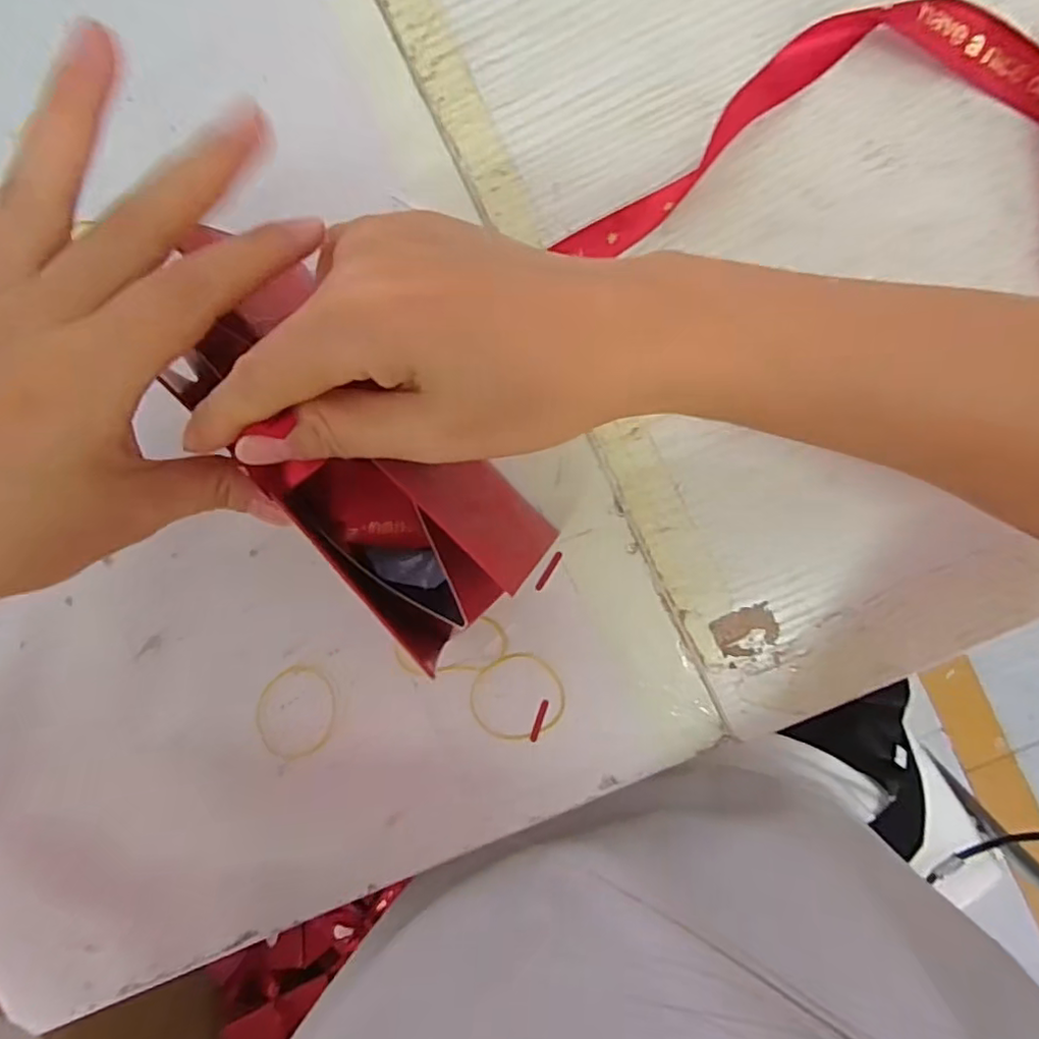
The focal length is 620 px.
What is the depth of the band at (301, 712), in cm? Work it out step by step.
Opposite edges: (295, 664), (295, 760)
Actual span ≈ 4.4 cm
Span in pixels = 760 - 664 = 96 px
Depth = focal length × actual span / span in pixels = 620 × 4.4 / 96 = 28.4 cm
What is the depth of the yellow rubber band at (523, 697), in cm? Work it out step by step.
Opposite edges: (469, 697), (565, 697)
Actual span ≈ 4.2 cm
Span in pixels = 565 - 469 = 96 px
Depth = focal length × actual span / span in pixels = 620 × 4.2 / 96 = 27.1 cm
